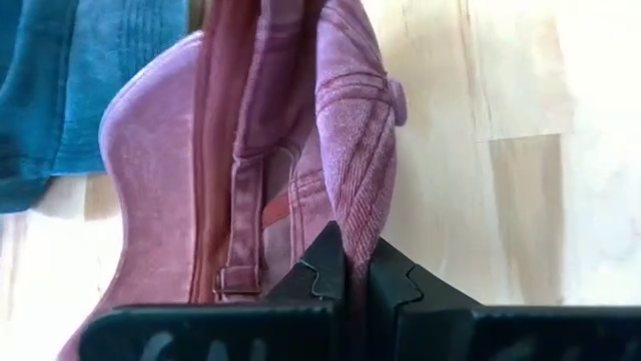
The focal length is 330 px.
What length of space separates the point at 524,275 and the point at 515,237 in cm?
1.9

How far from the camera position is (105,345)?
0.115 ft

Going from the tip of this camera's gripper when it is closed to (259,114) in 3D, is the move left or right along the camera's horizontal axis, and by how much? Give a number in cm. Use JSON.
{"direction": "left", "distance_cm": 3.6}

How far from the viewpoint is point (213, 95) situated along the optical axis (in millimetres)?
136

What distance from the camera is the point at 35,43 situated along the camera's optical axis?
0.591 feet

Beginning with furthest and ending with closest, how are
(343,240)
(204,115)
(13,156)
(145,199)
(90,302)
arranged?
(90,302) > (13,156) > (145,199) > (204,115) > (343,240)

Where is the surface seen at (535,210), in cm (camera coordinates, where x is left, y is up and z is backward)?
(-10.5, -1.3, -15.9)

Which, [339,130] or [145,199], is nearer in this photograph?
[339,130]

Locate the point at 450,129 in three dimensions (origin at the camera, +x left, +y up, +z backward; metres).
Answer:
(-0.069, 0.029, -0.175)

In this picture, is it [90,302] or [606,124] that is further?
[90,302]

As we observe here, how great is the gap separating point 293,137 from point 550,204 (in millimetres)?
129

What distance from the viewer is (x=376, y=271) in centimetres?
7.3

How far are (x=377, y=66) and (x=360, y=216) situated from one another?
4.6 cm

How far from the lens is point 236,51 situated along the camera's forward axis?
128 millimetres

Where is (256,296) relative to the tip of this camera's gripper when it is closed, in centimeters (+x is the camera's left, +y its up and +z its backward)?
(4.0, -3.2, -3.6)

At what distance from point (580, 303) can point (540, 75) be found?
0.112 meters

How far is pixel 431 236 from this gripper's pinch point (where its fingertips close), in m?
0.079

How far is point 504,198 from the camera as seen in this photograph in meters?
0.164

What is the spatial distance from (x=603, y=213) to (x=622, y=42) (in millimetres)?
84

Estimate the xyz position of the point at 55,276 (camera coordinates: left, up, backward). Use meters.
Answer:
(0.200, -0.069, -0.240)

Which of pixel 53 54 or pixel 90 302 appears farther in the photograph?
pixel 90 302

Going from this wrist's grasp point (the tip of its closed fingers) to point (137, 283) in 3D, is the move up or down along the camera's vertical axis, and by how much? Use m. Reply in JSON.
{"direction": "down", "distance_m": 0.033}

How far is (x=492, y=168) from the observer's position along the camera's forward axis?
0.548 feet

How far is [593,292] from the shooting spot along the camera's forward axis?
149 mm

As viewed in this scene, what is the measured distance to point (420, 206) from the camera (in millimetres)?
175

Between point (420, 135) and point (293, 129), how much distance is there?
7.6 centimetres

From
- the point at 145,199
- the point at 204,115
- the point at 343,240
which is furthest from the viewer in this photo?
the point at 145,199
